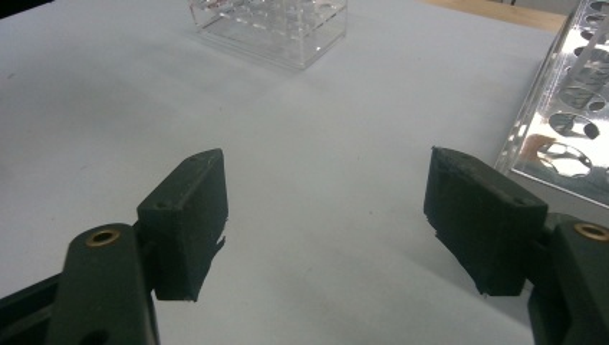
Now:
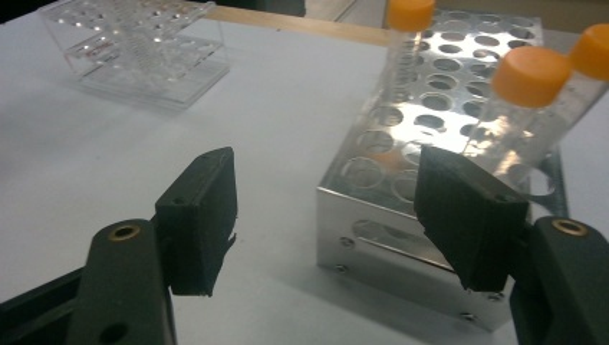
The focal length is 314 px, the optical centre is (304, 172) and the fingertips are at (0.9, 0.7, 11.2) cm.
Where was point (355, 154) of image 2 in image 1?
[548, 137]
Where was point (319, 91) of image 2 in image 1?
[445, 67]
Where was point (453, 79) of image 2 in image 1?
out of view
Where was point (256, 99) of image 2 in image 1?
[376, 68]
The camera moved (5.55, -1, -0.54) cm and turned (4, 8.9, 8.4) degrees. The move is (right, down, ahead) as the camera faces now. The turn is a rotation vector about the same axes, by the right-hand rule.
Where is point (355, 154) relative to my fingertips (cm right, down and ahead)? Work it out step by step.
Same point in image 1: (548, 137)
Lens distortion: small
Corrected for the turn = (548, 137) rotated by (-4, -8.9, -8.4) degrees = (471, 133)
Shift in x = 471 − 355 = 116 px
Pixels from centre = 471 − 304 = 167 px
Depth = (focal length × move right − pixels from centre × move ahead) / shift = (314 × 5.55 − 167 × (-0.54)) / 116 = (1742.7 − (-90.18)) / 116 = 1832.88 / 116 = 15.8 cm
Right of the camera = (x − centre x) × depth / focal length = (355 − 304) × 15.8 / 314 = 2.6 cm
Down from the camera = (y − centre y) × depth / focal length = (154 − 172) × 15.8 / 314 = -0.9 cm
From the fingertips = (right, down, depth) − fingertips = (2.6, -0.9, 15.8) − (0.9, 0.7, 11.2) = (1.7, -1.6, 4.6) cm
Between the fingers? no
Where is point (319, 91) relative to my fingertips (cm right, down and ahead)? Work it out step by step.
Same point in image 1: (445, 67)
Lens distortion: small
Corrected for the turn = (445, 67) rotated by (-4, -8.9, -8.4) degrees = (374, 81)
Shift in x = 374 − 319 = 55 px
Pixels from centre = 374 − 304 = 70 px
Depth = (focal length × move right − pixels from centre × move ahead) / shift = (314 × 5.55 − 70 × (-0.54)) / 55 = (1742.7 − (-37.8)) / 55 = 1780.5 / 55 = 32.4 cm
Right of the camera = (x − centre x) × depth / focal length = (319 − 304) × 32.4 / 314 = 1.5 cm
Down from the camera = (y − centre y) × depth / focal length = (91 − 172) × 32.4 / 314 = -8.4 cm
From the fingertips = (right, down, depth) − fingertips = (1.5, -8.4, 32.4) − (0.9, 0.7, 11.2) = (0.6, -9.1, 21.2) cm
Between the fingers? no
